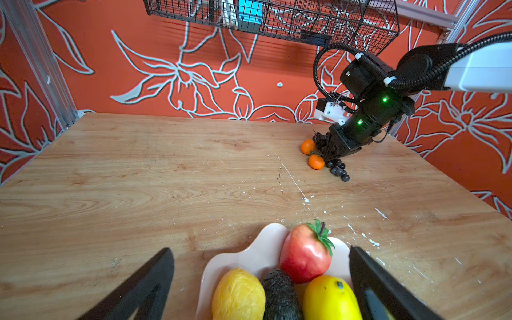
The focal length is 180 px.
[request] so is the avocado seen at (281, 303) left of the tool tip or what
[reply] nope
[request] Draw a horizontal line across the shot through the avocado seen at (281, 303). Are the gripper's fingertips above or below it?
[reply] above
